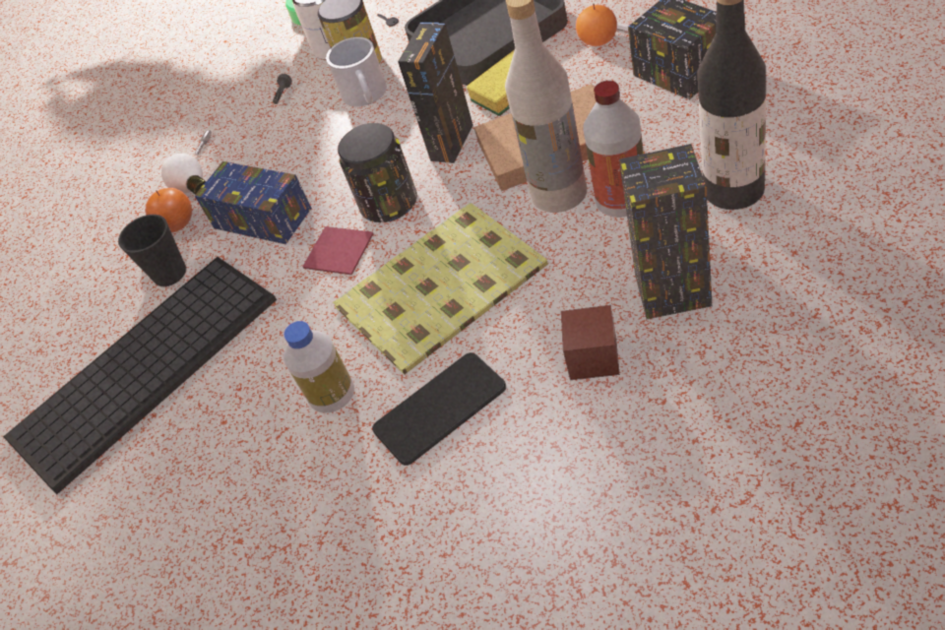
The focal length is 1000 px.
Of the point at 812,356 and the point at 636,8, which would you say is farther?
the point at 636,8

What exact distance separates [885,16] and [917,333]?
22.32 inches

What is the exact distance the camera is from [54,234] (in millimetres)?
1513

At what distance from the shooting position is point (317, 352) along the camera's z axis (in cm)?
112.2

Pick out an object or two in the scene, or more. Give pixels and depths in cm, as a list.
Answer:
- bolt [283,85]: 160.4 cm
- box [254,202]: 135.4 cm

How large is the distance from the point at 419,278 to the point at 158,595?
486mm

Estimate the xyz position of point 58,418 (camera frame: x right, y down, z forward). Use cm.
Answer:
(-51.9, 13.0, 125.4)

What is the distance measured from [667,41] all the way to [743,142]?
253 millimetres

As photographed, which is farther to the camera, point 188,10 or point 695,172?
point 188,10

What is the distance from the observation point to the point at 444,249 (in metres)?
1.303

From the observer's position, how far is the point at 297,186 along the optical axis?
4.537 feet

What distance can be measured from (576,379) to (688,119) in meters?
0.450

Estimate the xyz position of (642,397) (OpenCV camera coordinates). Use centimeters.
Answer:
(18.8, 9.1, 110.7)

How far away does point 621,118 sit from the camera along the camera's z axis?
1181mm

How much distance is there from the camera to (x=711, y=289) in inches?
44.91

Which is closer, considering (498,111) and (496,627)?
(496,627)

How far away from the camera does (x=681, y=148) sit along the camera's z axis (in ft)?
3.480

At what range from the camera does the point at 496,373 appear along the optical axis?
116.1 cm
